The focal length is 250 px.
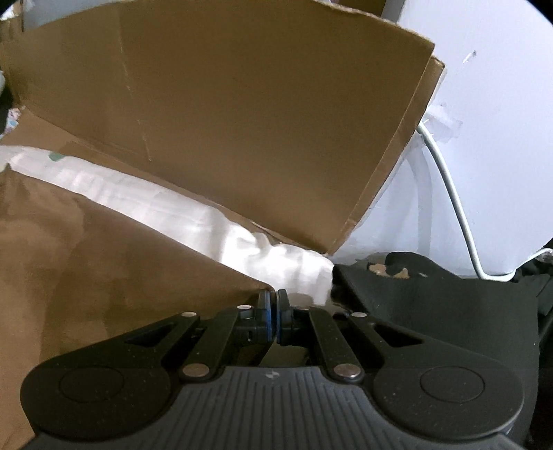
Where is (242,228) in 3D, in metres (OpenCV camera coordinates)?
(-0.029, -0.006, 0.236)

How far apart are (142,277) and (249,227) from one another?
0.12 meters

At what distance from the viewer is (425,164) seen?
0.17m

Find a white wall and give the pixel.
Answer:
(501,104)

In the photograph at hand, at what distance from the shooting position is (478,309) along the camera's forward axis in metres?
0.13

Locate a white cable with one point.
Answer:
(453,201)

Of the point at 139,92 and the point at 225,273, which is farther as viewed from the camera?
the point at 139,92

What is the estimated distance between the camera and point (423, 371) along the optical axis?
2.08 inches

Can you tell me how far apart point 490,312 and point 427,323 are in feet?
0.21

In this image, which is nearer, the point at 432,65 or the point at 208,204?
the point at 432,65

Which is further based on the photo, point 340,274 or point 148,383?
point 340,274

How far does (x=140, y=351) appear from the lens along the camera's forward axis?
0.06 m

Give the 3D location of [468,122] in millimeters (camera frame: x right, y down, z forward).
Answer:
(133, -77, 127)

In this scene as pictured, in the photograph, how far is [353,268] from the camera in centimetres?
16.9

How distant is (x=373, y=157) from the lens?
150 mm

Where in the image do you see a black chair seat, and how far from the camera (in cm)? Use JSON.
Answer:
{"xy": [432, 291], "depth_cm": 15.2}

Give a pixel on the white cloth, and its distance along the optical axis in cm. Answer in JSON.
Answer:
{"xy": [180, 204], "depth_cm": 25.4}

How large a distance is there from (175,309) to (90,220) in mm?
143

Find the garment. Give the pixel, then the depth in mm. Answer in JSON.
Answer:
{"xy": [103, 262], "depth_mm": 191}

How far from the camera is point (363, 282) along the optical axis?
155mm

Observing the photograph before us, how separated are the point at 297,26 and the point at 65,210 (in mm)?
277

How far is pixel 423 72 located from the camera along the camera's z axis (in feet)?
0.30
